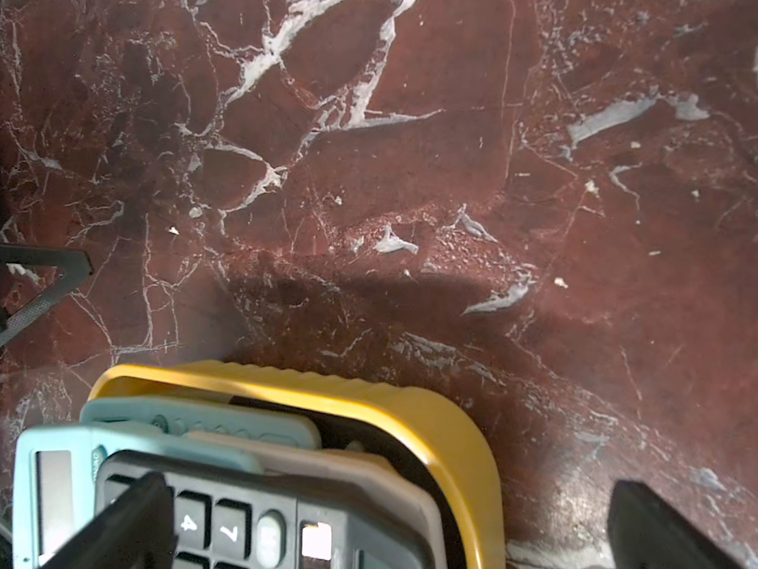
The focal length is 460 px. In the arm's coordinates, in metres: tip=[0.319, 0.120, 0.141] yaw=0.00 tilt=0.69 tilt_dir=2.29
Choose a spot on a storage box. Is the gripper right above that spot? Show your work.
Storage box: pixel (453, 444)
Where the gripper would land: (527, 373)
Error right in the image ≈ -0.018 m
Error up in the image ≈ -0.018 m
Image right, in the arm's axes = (cos(yaw), sin(yaw)) = (cos(0.00), sin(0.00)) = (1.000, 0.000)
Image up, in the arm's axes = (-sin(yaw), cos(yaw)) = (0.000, 1.000)
Move = error right * image right + error up * image up = -0.018 * (1.000, 0.000) + (-0.018) * (0.000, 1.000) = (-0.018, -0.018) m
Target = tip + move = (0.319, 0.120) + (-0.018, -0.018) = (0.301, 0.102) m
Length of the move = sqrt((-0.018)^2 + (-0.018)^2) = 0.025 m
Lined up (within 0.02 m)? 0.025 >= 0.02, so no
